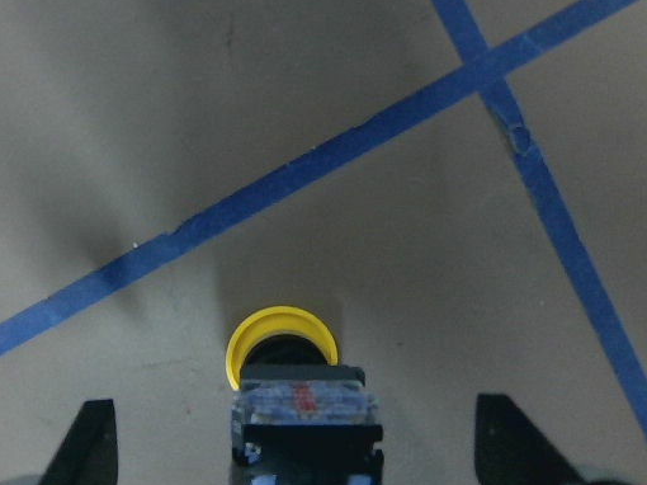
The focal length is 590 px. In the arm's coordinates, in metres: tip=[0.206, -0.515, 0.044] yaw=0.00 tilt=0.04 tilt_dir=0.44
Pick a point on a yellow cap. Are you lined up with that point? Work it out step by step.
Yellow cap: at (274, 321)
Where the gripper would land: (291, 409)
Offset right in the picture ≈ -0.001 m
Offset up in the picture ≈ 0.011 m
Picture right, in the arm's axes = (cos(yaw), sin(yaw)) = (cos(0.00), sin(0.00)) = (1.000, 0.000)
Picture up, in the arm's axes = (-sin(yaw), cos(yaw)) = (0.000, 1.000)
Move = offset right · picture right + offset up · picture up = -0.001 · (1.000, 0.000) + 0.011 · (0.000, 1.000) = (-0.001, 0.011) m
New position = tip + move = (0.206, -0.515) + (-0.001, 0.011) = (0.205, -0.504) m
Distance to move = √((-0.001)² + 0.011²) = 0.011 m
Lined up (within 0.02 m)? 0.011 < 0.02, so yes
